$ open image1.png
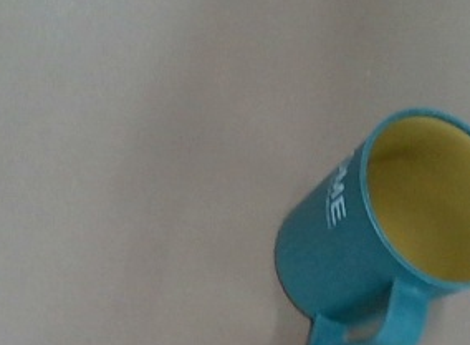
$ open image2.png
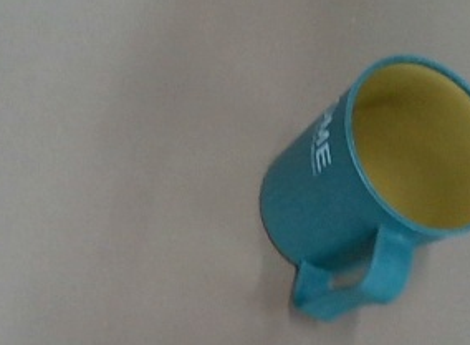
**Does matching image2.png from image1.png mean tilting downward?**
Yes

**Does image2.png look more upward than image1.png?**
No

